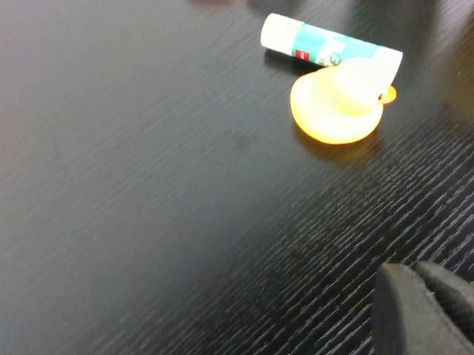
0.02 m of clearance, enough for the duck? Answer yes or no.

No

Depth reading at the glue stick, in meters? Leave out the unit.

0.26

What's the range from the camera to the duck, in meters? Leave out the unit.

0.22

